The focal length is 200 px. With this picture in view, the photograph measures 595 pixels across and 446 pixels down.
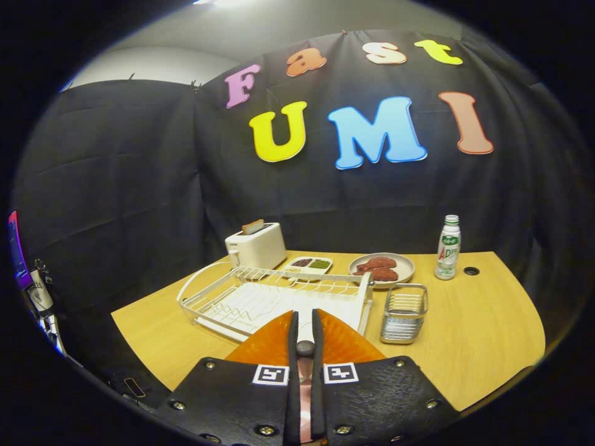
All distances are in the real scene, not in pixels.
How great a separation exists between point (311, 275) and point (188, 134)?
1107mm

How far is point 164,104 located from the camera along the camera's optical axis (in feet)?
2.53

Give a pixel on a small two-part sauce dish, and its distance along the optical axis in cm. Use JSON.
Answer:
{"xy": [309, 264], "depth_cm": 69.7}

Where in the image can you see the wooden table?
[480, 334]

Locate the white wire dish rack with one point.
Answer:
(269, 297)

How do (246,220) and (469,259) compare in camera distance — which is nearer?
(469,259)

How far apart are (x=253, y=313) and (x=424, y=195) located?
0.69 metres

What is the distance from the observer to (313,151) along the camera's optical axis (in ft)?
2.60

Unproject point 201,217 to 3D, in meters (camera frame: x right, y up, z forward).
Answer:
(-0.556, 0.039, 1.080)

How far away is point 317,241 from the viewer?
876 millimetres

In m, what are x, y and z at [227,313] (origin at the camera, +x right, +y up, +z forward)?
(-0.176, -0.251, 0.432)

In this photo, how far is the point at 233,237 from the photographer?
2.147ft

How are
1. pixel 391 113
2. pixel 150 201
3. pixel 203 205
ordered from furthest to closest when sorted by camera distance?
pixel 203 205 > pixel 150 201 > pixel 391 113

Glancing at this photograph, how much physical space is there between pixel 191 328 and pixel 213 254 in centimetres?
80.7

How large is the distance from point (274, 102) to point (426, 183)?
795mm

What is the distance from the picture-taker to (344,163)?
29.30 inches

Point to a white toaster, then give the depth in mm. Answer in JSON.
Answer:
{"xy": [256, 244], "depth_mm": 659}

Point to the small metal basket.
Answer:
(404,313)

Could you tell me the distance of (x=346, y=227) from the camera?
797 mm

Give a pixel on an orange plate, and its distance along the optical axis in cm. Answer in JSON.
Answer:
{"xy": [344, 344], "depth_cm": 8.5}

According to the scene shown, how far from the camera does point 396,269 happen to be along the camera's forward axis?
22.03 inches

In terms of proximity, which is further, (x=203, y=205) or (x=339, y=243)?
(x=203, y=205)

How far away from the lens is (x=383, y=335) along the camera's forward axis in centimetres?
27.5
